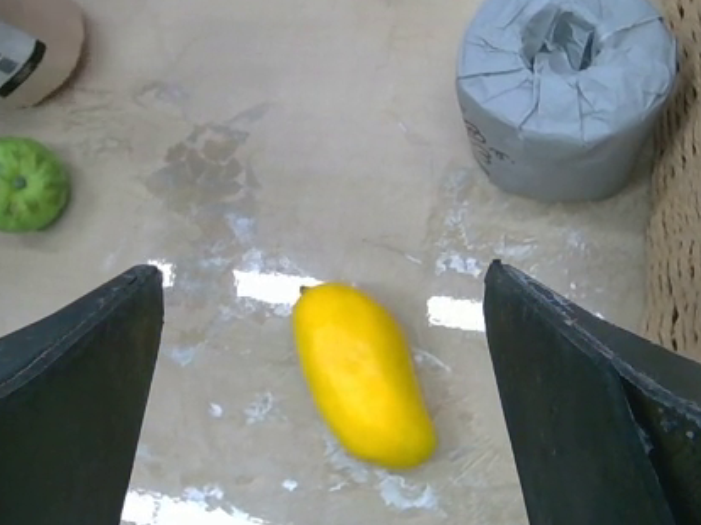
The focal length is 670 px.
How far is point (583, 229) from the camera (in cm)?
42.8
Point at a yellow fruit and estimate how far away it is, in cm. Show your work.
Pixel: (353, 348)
Edge pixels: (331, 284), (390, 467)
Size in the image = sqrt((390 - 331)**2 + (467 - 284)**2) = 192 px
True size ~ 11.1 cm
Depth = focal length * true size / size in the image = 670 * 11.1 / 192 = 38.7 cm
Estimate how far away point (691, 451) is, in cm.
6.4
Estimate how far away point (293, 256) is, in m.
0.473
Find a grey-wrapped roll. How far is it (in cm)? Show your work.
Pixel: (568, 68)
Edge pixels: (464, 40), (648, 130)
Size in the image = sqrt((648 - 464)**2 + (130 - 40)**2) = 205 px
True size ~ 10.7 cm
Depth = focal length * true size / size in the image = 670 * 10.7 / 205 = 35.0 cm
